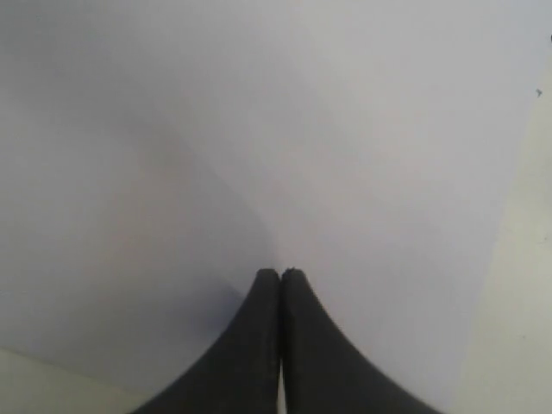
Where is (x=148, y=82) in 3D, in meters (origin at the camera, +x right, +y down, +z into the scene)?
(-0.036, -0.031, 0.124)

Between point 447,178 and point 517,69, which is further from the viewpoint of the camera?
point 517,69

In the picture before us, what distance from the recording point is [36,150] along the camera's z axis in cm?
10.9

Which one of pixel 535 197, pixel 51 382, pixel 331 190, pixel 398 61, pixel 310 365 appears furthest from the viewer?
pixel 535 197

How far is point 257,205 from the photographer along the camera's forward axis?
0.436ft

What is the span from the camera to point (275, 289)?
0.102 m

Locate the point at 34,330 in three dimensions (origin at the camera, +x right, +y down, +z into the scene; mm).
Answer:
(-58, 35, 104)

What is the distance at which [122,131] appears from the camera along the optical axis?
11.9 cm

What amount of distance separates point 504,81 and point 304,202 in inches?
4.70

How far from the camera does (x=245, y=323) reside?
87 millimetres

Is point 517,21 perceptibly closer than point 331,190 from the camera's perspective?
No

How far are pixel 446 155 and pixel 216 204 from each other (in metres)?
0.098

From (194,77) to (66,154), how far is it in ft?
0.141

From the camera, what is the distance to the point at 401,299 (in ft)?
0.499

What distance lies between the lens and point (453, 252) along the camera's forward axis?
166mm

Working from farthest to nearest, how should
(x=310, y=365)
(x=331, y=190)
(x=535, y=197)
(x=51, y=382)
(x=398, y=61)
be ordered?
1. (x=535, y=197)
2. (x=398, y=61)
3. (x=331, y=190)
4. (x=51, y=382)
5. (x=310, y=365)

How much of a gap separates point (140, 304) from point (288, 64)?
0.089m

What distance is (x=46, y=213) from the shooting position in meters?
0.108

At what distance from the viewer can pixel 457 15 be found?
0.606 ft

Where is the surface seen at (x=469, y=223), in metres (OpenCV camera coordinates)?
(0.078, 0.014, 0.172)

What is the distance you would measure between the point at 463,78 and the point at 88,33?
0.146 meters

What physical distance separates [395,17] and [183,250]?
122mm

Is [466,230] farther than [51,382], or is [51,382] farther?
[466,230]
